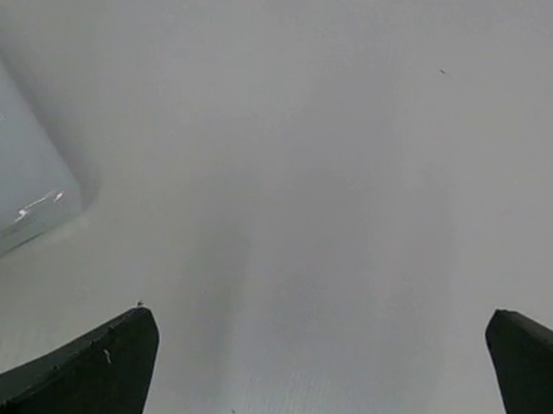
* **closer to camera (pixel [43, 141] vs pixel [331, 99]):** Pixel [43, 141].
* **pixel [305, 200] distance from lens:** 367 mm.
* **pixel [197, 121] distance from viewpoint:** 366 mm.
